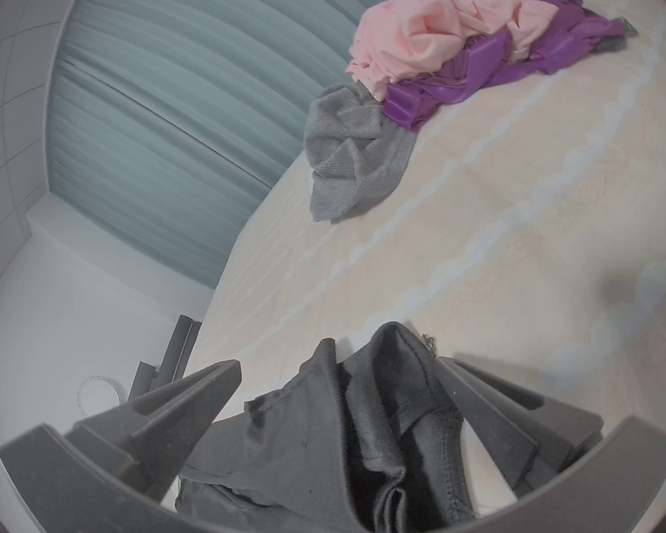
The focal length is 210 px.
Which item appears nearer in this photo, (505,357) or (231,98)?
(505,357)

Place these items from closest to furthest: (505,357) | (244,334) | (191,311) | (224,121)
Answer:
(505,357)
(244,334)
(224,121)
(191,311)

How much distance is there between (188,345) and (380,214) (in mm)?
2446

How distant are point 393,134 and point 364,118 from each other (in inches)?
1.58

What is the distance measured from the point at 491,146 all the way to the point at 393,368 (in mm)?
177

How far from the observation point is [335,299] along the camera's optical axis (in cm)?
19.7

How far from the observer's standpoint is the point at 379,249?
18.0cm

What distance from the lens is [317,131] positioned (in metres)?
0.220

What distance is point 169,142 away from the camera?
1194 millimetres

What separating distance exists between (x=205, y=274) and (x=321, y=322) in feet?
8.477

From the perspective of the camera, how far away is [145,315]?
5.891 feet

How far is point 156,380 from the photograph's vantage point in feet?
4.890

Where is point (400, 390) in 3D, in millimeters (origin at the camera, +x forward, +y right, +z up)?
(101, 36, -66)

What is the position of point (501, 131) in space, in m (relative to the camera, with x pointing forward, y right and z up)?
(0.123, 0.137, 0.108)

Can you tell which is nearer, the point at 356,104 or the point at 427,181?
the point at 427,181

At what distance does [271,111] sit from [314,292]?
1.409m

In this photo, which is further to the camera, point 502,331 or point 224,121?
point 224,121

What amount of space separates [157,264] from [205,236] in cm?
90.8

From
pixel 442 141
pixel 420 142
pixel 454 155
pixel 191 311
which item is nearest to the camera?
pixel 454 155

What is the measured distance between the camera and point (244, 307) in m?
0.417

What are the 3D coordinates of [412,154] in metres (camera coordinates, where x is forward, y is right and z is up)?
(0.210, 0.089, 0.124)

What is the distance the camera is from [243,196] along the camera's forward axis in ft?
5.143

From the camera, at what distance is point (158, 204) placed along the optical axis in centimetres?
157.3
